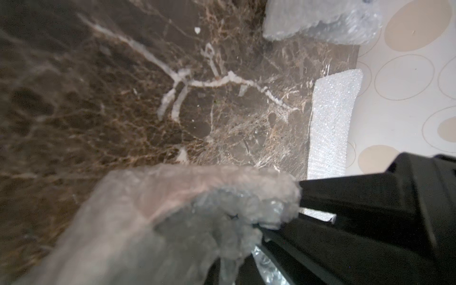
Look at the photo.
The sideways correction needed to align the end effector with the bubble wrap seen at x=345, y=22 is 3 inches to the right.
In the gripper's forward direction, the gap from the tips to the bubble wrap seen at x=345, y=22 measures 3 inches.
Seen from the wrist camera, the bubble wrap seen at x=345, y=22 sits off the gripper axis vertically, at 4 inches up.
